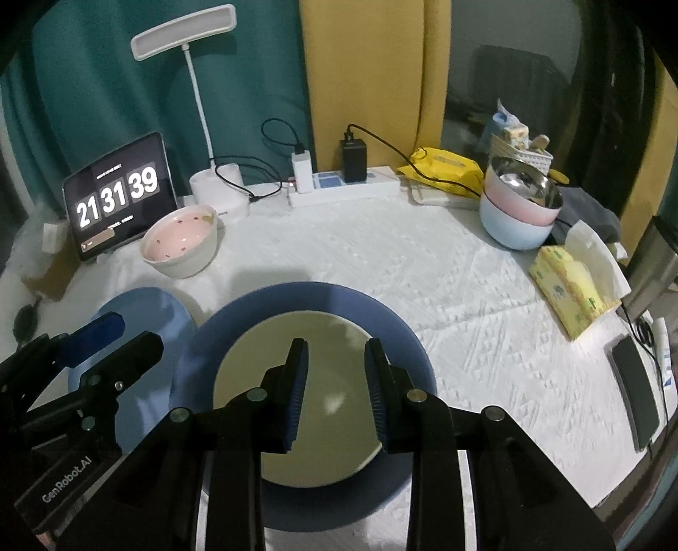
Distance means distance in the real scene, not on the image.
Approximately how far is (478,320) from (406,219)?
18.9cm

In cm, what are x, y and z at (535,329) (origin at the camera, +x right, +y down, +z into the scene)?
(22.8, 6.0, 23.0)

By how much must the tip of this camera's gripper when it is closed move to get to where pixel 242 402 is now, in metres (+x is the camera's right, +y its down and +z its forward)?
(-0.031, 0.004, -0.056)

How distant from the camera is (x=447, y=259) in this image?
0.315 m

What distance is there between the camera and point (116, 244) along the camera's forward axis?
0.355 meters

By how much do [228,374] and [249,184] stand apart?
16.00 inches

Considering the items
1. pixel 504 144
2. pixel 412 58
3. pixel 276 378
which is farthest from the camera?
pixel 504 144

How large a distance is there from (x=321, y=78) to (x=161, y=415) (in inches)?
18.85

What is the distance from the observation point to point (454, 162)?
37.5 centimetres

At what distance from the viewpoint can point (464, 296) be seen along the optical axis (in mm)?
273

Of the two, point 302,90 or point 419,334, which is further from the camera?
point 302,90

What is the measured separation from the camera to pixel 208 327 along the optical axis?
0.168 m

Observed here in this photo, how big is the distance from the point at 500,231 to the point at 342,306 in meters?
0.253

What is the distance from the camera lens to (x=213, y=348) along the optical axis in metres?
0.167

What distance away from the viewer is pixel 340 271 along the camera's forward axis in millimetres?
312

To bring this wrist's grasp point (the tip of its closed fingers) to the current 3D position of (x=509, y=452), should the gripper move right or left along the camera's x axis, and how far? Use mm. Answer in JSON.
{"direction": "right", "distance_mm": 49}

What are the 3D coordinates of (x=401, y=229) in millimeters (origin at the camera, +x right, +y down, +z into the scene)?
(95, -67, 360)

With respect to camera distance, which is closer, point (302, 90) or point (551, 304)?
point (551, 304)

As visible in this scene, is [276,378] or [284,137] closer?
[276,378]

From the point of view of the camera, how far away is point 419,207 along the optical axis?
39.5 centimetres

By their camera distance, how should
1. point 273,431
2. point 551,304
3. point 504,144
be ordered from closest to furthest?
point 273,431 → point 551,304 → point 504,144

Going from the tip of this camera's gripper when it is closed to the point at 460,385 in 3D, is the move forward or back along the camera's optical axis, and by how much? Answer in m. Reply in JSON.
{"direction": "forward", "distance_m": 0.076}

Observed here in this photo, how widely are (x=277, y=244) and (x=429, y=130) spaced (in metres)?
0.327

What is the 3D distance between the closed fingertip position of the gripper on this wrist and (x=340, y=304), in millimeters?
61

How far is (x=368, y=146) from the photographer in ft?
1.357

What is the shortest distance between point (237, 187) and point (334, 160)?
0.177 m

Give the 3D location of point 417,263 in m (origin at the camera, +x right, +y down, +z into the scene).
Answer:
(0.102, -0.016, 0.314)
